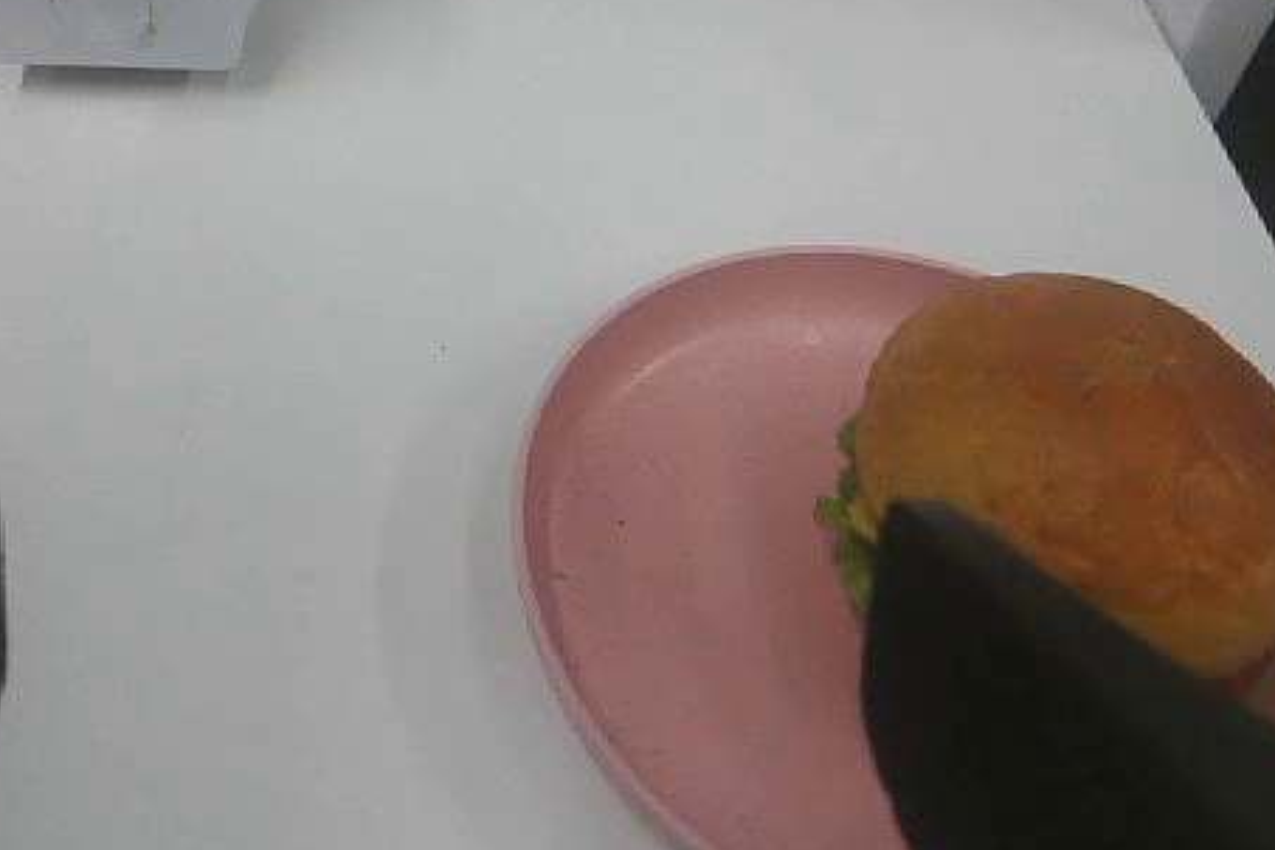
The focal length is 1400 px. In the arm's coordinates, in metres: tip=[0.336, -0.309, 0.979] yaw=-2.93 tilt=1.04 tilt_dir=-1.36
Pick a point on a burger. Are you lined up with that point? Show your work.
Burger: at (1085, 440)
Where the gripper would land if it went straight down: below the image
Offset right in the image ~ 0.136 m
Offset up in the image ~ 0.095 m
Image right, in the arm's axes = (cos(yaw), sin(yaw)) = (cos(-2.93), sin(-2.93)) = (-0.978, -0.210)
Image up, in the arm's axes = (-sin(yaw), cos(yaw)) = (0.210, -0.978)
Move = offset right * image right + offset up * image up = 0.136 * (-0.978, -0.210) + 0.095 * (0.210, -0.978) = (-0.113, -0.121) m
New position = tip + move = (0.336, -0.309) + (-0.113, -0.121) = (0.223, -0.430) m
Length of the move = sqrt((-0.113)**2 + (-0.121)**2) = 0.166 m
Lined up (within 0.02 m)? 0.166 >= 0.02, so no
